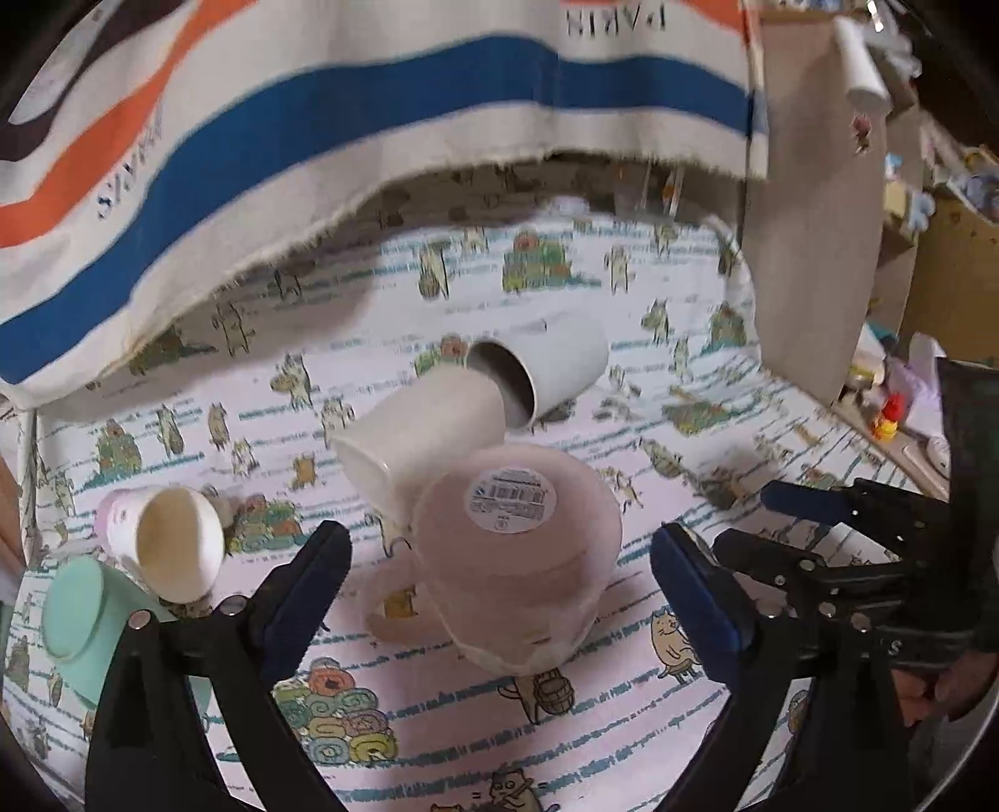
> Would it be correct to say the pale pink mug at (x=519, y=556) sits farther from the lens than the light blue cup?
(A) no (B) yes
(A)
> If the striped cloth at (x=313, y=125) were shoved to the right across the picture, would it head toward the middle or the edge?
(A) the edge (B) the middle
(B)
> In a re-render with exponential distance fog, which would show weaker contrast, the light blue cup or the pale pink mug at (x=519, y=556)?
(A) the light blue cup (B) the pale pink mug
(A)
